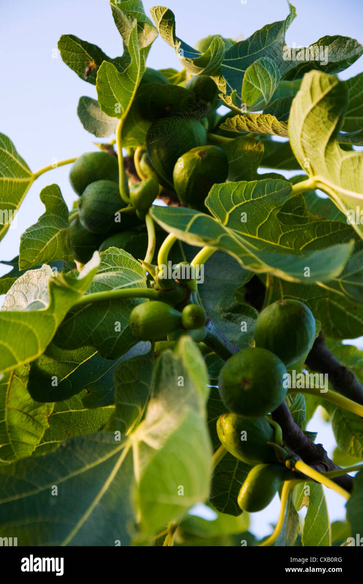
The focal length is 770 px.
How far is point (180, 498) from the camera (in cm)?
32.2
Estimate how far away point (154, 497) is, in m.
0.325
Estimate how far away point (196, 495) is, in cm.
32.0
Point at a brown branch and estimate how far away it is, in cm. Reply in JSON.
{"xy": [282, 417], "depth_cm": 49.7}
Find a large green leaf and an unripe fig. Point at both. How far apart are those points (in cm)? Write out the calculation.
Large green leaf: at (260, 232), depth ~ 49.8 cm
Unripe fig: at (172, 144), depth ~ 55.3 cm
Gap in the image plane ~ 8.9 cm
Depth gap = 55.3 - 49.8 = 5.5 cm
Straight-line distance = sqrt(gap in the image plane**2 + depth gap**2) = sqrt(8.9**2 + 5.5**2) = 10.5 cm
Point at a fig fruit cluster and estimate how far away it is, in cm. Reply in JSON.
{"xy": [262, 395], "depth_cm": 43.6}
